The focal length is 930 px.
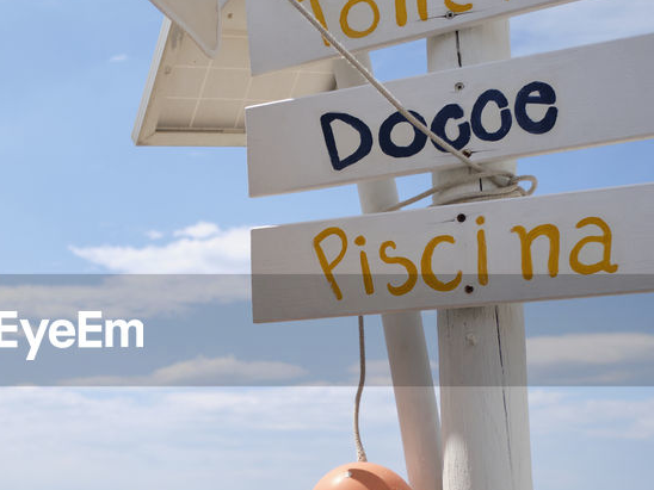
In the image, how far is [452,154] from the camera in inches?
102

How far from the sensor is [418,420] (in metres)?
2.87

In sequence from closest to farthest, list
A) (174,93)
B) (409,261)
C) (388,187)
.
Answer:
(409,261) → (388,187) → (174,93)

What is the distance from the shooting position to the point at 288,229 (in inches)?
103

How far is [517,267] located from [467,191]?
0.28m

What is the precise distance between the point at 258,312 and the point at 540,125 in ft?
2.94

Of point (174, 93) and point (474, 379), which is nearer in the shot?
point (474, 379)

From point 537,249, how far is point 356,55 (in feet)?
2.85

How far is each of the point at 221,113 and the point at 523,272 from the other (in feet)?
6.87

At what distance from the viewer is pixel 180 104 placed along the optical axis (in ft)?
13.4

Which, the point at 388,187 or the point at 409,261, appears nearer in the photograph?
the point at 409,261

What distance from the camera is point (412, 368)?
9.65 feet

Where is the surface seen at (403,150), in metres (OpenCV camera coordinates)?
(0.20, -0.26, 2.66)

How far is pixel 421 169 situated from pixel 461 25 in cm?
44

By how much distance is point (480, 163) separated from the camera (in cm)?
262

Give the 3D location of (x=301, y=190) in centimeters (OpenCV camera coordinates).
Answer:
(-8, -16, 272)

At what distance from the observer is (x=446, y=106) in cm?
266

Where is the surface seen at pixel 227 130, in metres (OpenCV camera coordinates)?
(-0.47, -0.53, 4.34)

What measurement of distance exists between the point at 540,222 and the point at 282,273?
68cm

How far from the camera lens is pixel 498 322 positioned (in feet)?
8.51

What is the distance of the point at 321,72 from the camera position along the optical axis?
3.95m

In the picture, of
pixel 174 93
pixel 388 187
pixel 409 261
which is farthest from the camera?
pixel 174 93
